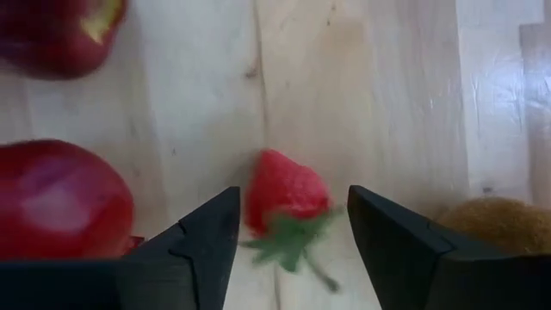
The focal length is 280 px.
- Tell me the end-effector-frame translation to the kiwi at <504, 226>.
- Right by 2.7 in, down by 0.1 in and back by 0.6 in
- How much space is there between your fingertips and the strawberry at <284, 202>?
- 0.6 in
